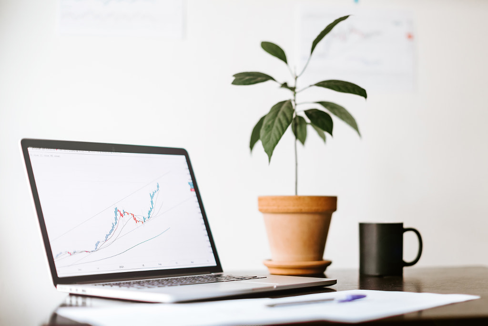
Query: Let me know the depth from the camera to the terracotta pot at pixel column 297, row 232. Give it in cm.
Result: 119.6 cm
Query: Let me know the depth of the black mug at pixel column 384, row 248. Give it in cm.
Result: 120.2 cm
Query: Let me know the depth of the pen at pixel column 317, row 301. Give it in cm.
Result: 83.3 cm
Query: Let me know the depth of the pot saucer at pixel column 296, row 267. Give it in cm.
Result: 118.3 cm
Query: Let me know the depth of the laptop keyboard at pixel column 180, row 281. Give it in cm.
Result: 96.2 cm
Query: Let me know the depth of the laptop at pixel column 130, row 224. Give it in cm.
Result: 105.1 cm
